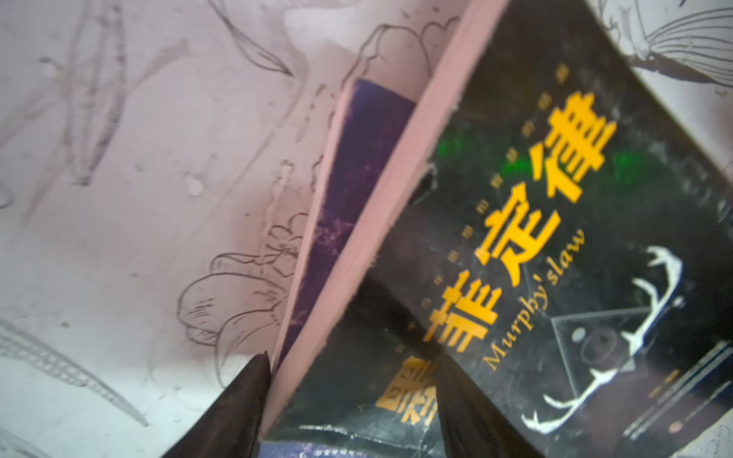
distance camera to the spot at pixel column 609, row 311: 11 cm.
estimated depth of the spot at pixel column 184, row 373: 10 cm.
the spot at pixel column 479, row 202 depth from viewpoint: 8 cm.
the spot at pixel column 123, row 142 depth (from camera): 8 cm.
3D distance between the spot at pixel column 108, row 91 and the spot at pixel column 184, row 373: 9 cm.
